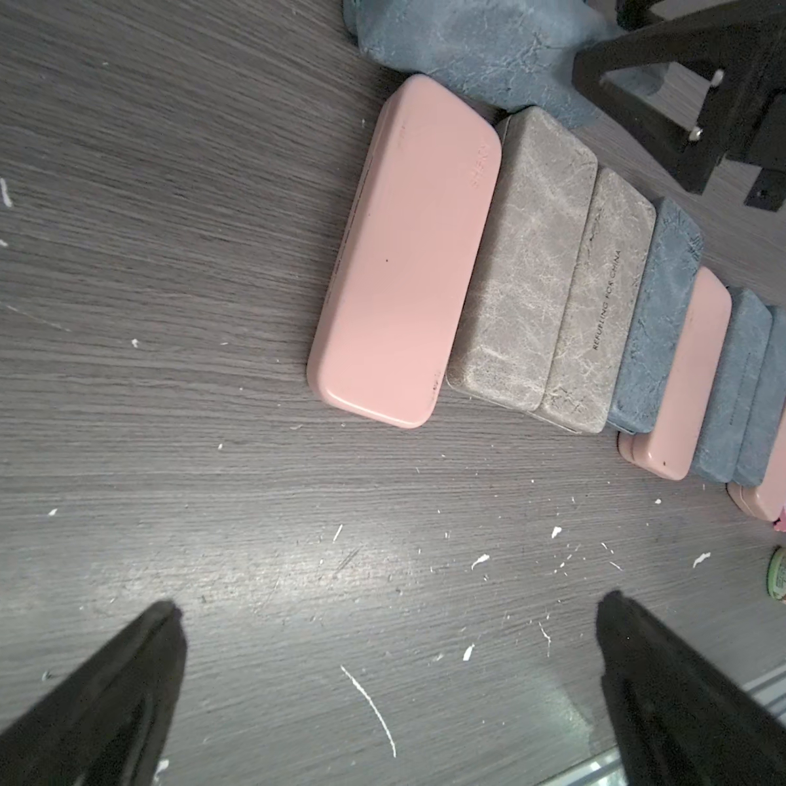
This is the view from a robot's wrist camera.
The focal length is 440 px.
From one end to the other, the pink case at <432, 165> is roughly 156 mm.
